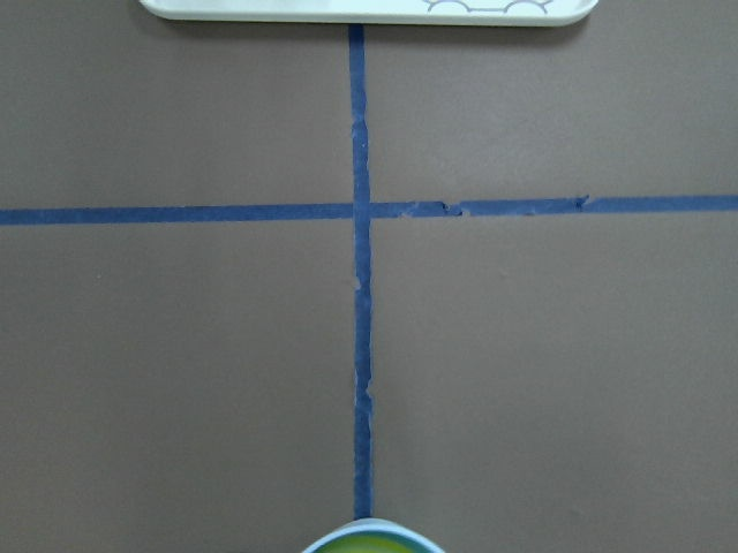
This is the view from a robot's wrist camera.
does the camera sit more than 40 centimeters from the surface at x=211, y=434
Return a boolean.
False

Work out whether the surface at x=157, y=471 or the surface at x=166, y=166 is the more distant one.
The surface at x=166, y=166.

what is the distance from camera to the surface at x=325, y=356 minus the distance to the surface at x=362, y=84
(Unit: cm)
-4.7 centimeters.

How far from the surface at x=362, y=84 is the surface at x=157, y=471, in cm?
25.4 centimeters.

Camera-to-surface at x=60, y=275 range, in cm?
30.5 centimeters.

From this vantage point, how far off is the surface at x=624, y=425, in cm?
28.1 centimeters.

